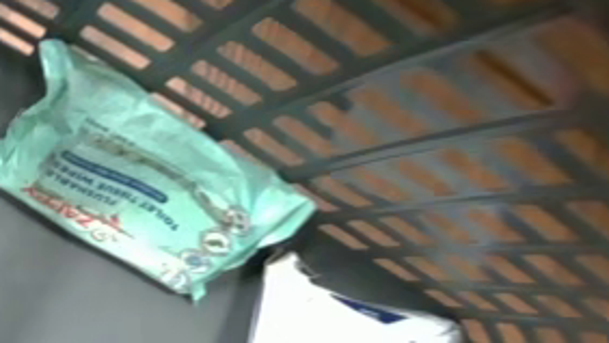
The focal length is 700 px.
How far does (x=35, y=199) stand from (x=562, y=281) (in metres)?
0.21

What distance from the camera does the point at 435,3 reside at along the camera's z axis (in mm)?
161

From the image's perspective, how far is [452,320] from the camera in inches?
15.08

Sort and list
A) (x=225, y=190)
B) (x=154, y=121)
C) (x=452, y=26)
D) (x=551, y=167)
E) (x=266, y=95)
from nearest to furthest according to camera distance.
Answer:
1. (x=452, y=26)
2. (x=551, y=167)
3. (x=266, y=95)
4. (x=154, y=121)
5. (x=225, y=190)

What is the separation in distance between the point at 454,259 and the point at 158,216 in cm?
12.8

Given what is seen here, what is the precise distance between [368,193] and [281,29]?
0.10 m

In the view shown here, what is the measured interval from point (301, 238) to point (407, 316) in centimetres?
7.1

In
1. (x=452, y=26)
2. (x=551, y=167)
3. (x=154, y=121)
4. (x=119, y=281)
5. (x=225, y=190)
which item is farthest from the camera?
(x=119, y=281)

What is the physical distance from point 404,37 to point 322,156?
0.09 m

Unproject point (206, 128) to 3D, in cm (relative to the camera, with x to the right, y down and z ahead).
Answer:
(-4.0, -1.7, 28.3)

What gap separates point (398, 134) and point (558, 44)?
0.07 m

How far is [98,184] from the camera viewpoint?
272 millimetres

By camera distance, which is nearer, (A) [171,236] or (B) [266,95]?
(B) [266,95]

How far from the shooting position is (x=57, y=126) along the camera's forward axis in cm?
25.5

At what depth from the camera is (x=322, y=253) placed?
0.35 metres

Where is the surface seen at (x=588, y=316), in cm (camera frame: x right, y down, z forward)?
(11.6, 6.1, 30.8)

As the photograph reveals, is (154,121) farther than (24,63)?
No

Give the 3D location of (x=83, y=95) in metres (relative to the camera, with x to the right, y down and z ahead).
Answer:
(-0.081, -0.028, 0.249)

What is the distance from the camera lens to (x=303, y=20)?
187 mm

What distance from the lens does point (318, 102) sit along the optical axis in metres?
0.23

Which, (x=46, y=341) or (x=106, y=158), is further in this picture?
(x=46, y=341)

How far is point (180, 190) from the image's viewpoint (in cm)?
28.3

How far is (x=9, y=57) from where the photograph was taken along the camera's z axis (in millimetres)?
285
